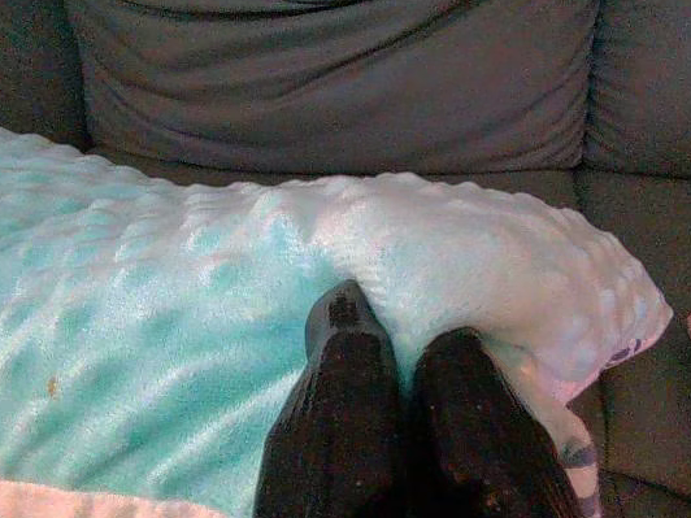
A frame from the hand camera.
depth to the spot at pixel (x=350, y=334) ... 76 millimetres
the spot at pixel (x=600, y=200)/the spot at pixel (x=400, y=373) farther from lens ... the spot at pixel (x=600, y=200)
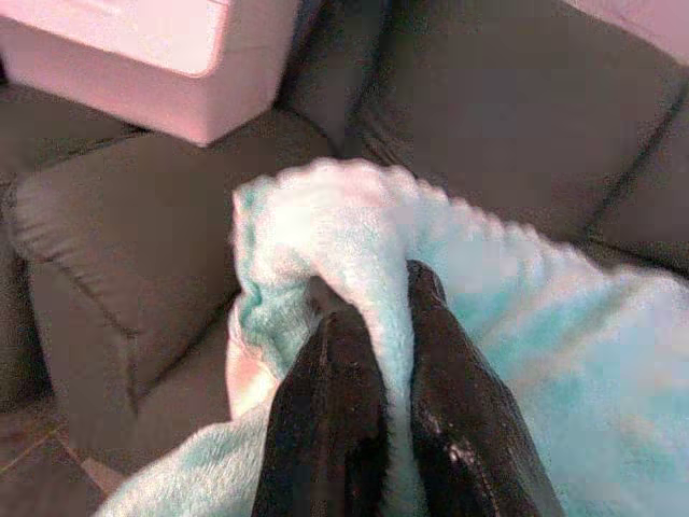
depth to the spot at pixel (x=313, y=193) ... 107 millimetres
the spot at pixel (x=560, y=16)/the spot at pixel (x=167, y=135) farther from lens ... the spot at pixel (x=560, y=16)
